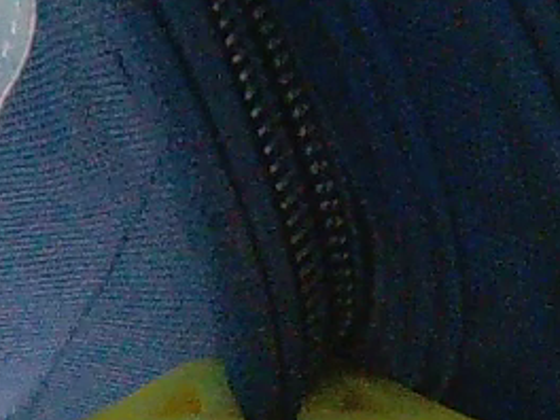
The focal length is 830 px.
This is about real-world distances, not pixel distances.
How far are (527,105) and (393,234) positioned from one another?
20 mm

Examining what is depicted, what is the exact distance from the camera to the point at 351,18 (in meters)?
0.086

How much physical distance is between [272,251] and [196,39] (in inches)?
0.85

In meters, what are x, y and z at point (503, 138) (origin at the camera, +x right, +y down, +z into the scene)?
(0.024, -0.008, 0.090)

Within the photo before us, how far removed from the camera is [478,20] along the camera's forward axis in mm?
87

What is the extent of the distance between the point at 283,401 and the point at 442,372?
0.020 metres

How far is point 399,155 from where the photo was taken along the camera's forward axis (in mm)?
88

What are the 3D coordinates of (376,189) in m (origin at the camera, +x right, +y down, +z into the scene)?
(0.010, -0.002, 0.087)

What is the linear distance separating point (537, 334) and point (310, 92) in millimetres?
38

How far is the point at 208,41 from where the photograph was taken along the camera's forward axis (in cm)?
7.8

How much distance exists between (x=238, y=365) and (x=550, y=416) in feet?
0.128

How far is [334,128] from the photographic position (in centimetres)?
8.4

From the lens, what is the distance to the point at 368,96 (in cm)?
8.7

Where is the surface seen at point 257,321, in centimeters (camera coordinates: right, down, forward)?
(-0.2, 1.0, 8.1)

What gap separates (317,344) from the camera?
0.282ft

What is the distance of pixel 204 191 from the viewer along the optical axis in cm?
7.9

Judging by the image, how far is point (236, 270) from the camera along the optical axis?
80mm
